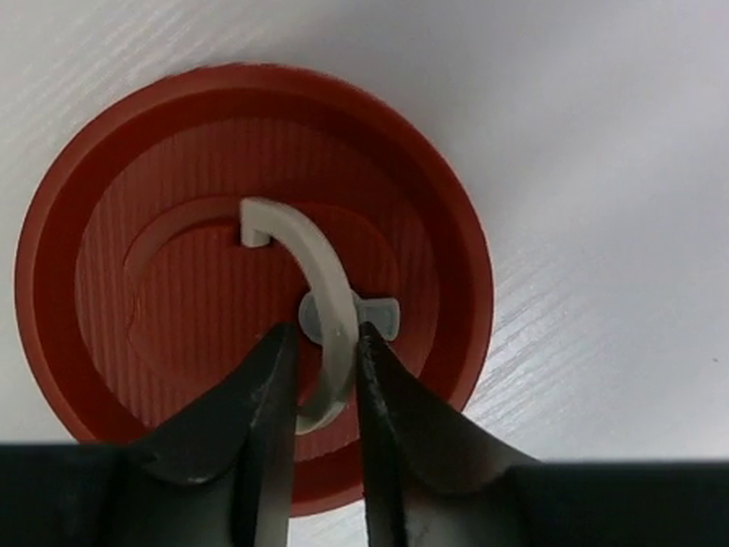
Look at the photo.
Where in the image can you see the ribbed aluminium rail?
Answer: Ribbed aluminium rail not visible.
